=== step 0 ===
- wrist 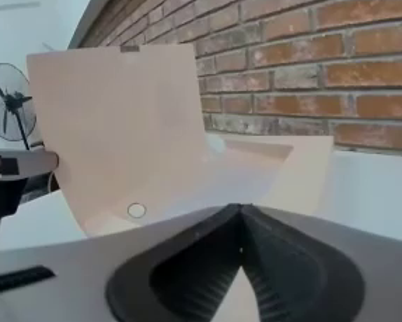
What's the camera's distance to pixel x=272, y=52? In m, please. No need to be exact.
Around 0.40 meters
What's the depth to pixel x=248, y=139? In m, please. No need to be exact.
Around 0.43 meters
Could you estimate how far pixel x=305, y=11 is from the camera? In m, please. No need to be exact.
Around 0.30 meters
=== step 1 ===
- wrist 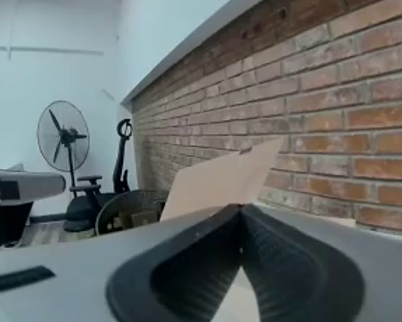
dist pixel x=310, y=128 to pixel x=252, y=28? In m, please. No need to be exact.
Around 0.41 meters
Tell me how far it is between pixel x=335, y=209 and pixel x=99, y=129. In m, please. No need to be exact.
Around 2.82 meters
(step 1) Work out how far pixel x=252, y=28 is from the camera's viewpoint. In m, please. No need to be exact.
Around 0.62 meters
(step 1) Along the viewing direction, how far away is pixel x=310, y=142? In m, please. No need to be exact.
Around 0.53 meters
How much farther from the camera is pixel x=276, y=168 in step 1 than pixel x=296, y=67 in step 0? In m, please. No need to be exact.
0.29 meters
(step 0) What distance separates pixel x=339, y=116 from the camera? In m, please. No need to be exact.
Around 0.35 meters
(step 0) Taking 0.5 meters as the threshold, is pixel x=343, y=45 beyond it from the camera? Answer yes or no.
No
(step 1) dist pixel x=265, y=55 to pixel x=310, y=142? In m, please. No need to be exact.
Around 0.32 meters
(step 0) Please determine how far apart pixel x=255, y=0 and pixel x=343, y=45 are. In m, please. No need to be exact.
Around 0.23 meters
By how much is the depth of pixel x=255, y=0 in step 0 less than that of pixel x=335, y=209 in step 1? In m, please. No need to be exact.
0.13 meters
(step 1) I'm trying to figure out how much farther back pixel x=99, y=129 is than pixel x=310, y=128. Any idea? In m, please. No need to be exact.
Around 2.19 meters
